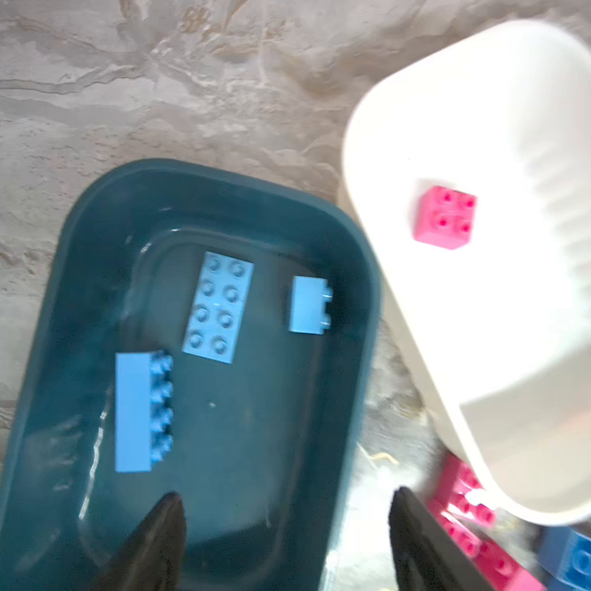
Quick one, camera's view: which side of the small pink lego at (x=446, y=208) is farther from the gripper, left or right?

Right.

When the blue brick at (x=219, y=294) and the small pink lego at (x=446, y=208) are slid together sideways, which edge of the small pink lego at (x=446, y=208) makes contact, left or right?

Left.

